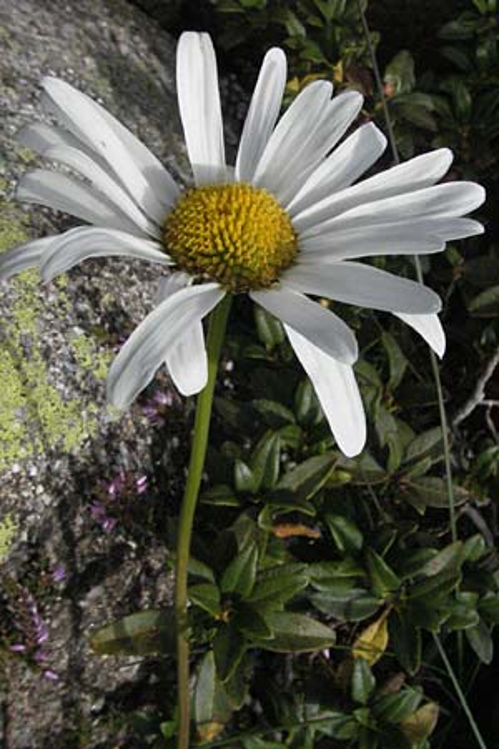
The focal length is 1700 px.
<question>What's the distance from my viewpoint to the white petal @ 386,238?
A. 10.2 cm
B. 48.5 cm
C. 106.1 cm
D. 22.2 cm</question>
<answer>D</answer>
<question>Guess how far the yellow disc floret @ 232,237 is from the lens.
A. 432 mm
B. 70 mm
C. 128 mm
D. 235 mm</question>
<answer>D</answer>
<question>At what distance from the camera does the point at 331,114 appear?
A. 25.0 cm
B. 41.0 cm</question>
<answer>A</answer>
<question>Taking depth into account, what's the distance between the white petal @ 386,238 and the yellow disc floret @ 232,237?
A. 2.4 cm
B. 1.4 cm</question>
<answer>A</answer>
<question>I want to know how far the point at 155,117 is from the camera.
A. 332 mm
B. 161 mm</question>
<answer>A</answer>
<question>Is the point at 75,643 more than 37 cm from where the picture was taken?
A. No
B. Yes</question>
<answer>A</answer>
